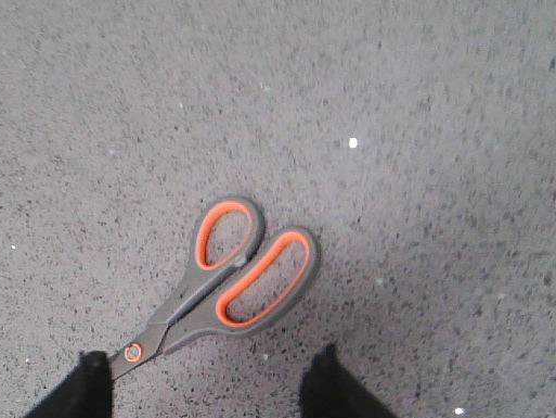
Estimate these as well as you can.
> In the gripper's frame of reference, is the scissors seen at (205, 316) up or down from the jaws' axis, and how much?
down by 73 millimeters
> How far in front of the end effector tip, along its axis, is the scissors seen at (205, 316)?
166 millimeters
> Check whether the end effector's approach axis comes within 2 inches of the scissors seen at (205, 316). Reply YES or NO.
NO
